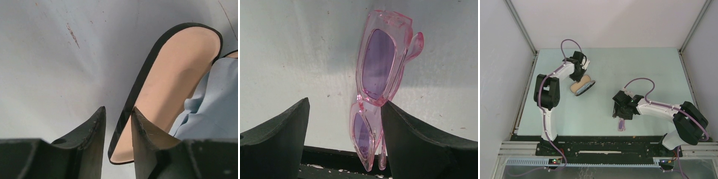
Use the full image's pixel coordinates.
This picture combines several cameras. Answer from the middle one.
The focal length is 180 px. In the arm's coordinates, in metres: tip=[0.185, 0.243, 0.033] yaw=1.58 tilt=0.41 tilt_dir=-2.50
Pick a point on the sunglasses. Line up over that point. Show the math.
Sunglasses: at (379, 65)
Where the gripper would land: (351, 86)
Offset right in the picture ≈ 0.023 m
Offset up in the picture ≈ 0.026 m
Picture right, in the arm's axes = (cos(yaw), sin(yaw)) = (cos(1.58), sin(1.58)) = (-0.009, 1.000)
Picture up, in the arm's axes = (-sin(yaw), cos(yaw)) = (-1.000, -0.009)
Move = offset right × picture right + offset up × picture up = 0.023 × (-0.009, 1.000) + 0.026 × (-1.000, -0.009) = (-0.026, 0.023) m
New position = tip + move = (0.185, 0.243) + (-0.026, 0.023) = (0.159, 0.266) m
Length of the move = √((-0.026)² + 0.023²) = 0.035 m
Lined up already (within 0.02 m)? 0.035 ≥ 0.02, so no
